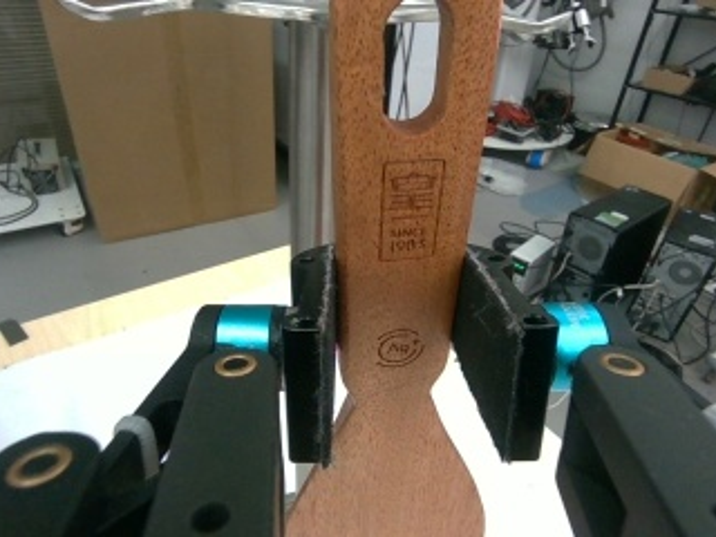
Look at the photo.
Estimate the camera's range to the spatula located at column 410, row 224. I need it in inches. Approximately 3.4 inches.
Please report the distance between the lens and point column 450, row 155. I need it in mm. Roughly 82 millimeters.
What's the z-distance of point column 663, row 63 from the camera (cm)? Roughly 279.8 centimeters.
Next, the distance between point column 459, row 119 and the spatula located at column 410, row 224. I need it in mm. Looks like 19 millimeters.
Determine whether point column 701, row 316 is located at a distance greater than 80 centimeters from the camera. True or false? true
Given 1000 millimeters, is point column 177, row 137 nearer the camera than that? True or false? false
